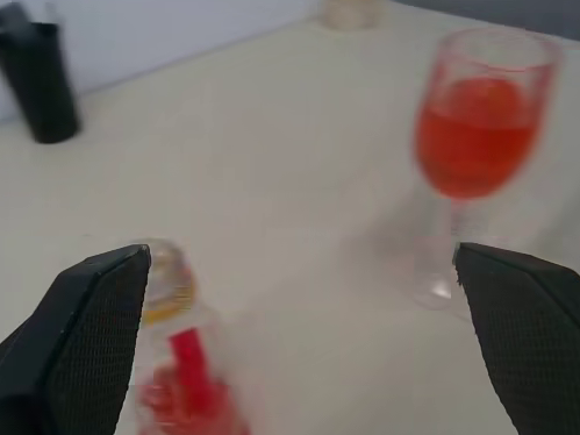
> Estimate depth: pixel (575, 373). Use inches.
2.6 inches.
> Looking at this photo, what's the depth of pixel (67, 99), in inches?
20.5 inches.
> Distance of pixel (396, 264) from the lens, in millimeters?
365 millimeters.
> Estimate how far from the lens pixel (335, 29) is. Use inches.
31.4 inches.
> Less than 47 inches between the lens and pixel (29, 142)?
Yes.
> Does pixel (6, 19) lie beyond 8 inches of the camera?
Yes.
